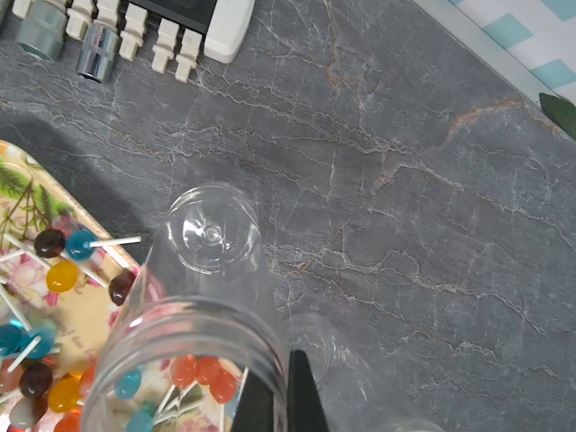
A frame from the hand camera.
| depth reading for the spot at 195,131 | 19.3 centimeters |
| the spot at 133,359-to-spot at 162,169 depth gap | 10.8 centimeters |
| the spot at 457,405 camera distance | 26.7 centimeters |
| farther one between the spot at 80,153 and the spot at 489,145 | the spot at 489,145 |
